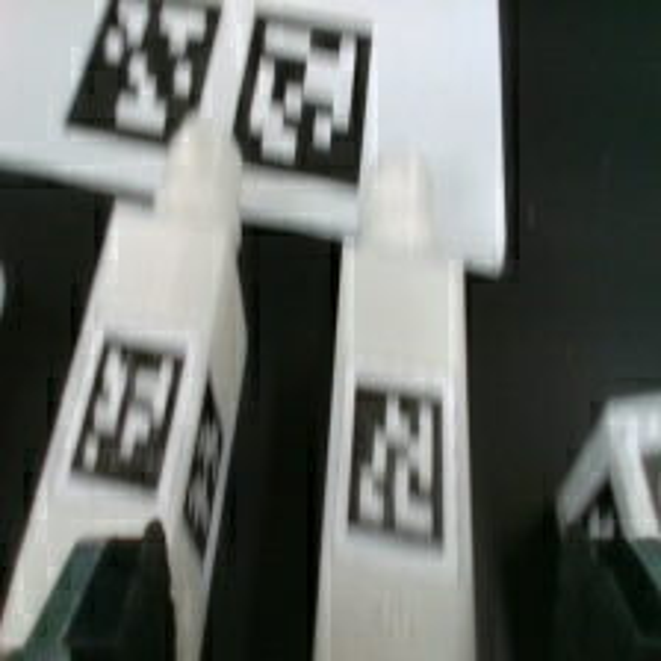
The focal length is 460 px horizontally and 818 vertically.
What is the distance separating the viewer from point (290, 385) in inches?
5.40

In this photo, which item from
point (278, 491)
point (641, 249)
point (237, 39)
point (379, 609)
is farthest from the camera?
point (237, 39)

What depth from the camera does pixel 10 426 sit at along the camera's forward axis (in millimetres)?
132

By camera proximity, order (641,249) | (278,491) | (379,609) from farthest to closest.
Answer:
(641,249) > (278,491) > (379,609)

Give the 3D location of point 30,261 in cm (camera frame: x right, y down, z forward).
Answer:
(-9.8, -1.2, 15.0)

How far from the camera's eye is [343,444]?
0.10 metres

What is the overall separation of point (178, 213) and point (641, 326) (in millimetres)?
139

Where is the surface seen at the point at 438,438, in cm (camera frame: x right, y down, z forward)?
(2.2, 1.4, 10.0)

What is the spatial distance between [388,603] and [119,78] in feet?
0.49

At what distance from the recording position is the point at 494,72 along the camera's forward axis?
0.18m

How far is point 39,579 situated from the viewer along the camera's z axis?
91 millimetres

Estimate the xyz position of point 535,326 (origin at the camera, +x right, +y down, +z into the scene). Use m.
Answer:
(0.062, 0.000, 0.145)

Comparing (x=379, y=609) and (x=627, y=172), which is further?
(x=627, y=172)

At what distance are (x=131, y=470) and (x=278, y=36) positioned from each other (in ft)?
0.39

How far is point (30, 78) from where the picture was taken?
17.5 cm

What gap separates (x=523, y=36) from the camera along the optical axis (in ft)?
0.61

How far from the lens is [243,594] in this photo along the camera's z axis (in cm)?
11.9

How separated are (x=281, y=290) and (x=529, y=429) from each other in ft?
0.25

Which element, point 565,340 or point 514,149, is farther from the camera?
point 514,149

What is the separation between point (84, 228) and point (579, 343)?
0.16m

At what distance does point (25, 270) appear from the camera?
0.15 m

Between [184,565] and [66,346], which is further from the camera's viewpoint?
[66,346]

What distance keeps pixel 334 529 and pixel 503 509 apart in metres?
0.06
